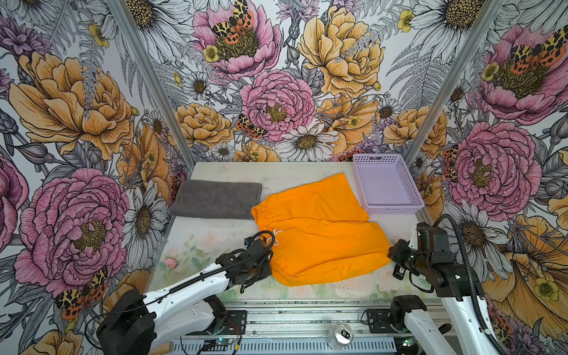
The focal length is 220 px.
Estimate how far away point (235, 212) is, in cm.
99.7
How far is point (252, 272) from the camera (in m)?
0.691
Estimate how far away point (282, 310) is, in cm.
79.0
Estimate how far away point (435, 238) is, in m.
0.533
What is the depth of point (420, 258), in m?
0.581
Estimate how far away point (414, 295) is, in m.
0.699
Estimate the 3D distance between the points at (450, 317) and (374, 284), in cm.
38.0
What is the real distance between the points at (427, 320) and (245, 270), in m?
0.514
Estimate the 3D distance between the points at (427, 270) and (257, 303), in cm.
58.4
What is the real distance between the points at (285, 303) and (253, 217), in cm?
35.9
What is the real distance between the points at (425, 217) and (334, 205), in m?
0.435
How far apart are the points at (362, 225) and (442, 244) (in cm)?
40.1
